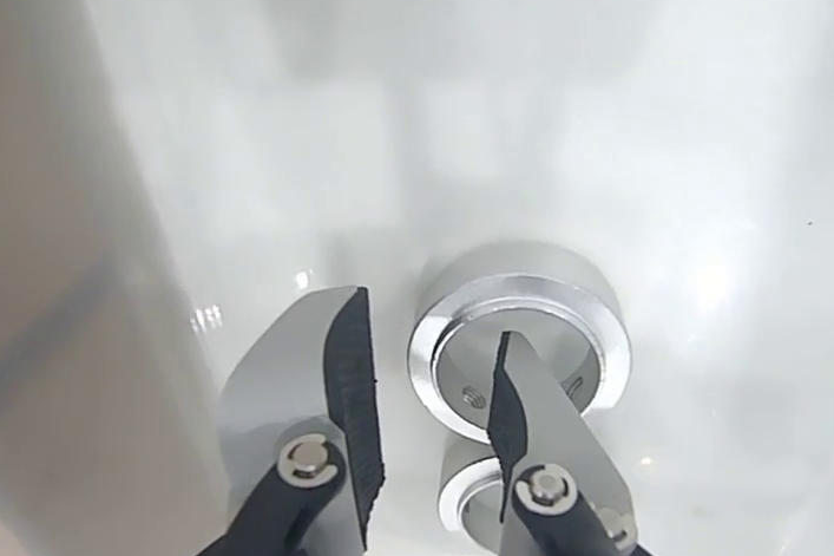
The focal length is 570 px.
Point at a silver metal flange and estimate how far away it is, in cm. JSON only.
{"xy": [539, 290], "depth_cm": 12.0}
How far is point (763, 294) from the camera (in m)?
0.12
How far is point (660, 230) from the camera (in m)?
0.12
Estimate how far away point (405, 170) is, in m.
0.12
